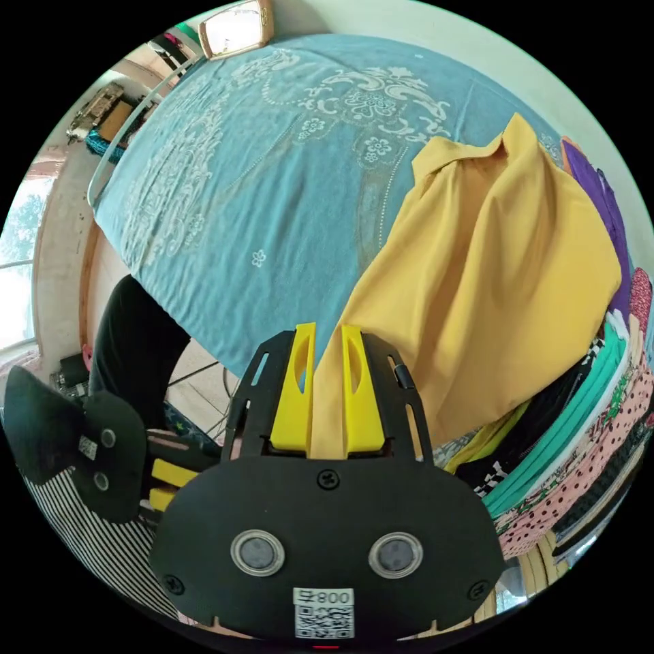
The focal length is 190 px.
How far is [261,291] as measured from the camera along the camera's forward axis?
262mm

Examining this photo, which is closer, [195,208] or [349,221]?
[349,221]

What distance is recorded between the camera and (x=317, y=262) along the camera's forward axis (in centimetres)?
24.3

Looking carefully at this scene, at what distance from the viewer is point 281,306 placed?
259mm

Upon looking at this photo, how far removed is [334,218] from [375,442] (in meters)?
0.256

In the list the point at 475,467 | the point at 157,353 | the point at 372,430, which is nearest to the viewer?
the point at 372,430

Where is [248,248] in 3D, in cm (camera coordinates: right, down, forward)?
(-11.7, -12.5, 26.0)

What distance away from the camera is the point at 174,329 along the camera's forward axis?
0.408 metres

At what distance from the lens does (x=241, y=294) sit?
26.9cm

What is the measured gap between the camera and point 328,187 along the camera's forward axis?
224 mm

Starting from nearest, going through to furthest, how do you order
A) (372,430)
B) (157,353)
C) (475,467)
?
(372,430), (475,467), (157,353)

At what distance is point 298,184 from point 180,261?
0.851 ft

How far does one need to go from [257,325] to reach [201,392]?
1414 millimetres

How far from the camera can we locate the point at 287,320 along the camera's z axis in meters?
0.260

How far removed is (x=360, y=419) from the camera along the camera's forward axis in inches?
2.63

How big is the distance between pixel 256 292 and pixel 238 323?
56mm

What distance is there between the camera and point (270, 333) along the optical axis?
267 millimetres

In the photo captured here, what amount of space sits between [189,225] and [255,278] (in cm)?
20.7

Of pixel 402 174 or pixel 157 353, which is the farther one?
pixel 157 353

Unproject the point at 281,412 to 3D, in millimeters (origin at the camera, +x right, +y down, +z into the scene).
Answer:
(-17, 31, 68)

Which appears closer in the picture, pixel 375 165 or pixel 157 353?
pixel 375 165

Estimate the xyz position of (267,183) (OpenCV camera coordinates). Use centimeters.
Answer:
(-9.2, -23.4, 24.1)

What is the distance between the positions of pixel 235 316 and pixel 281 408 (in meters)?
0.245
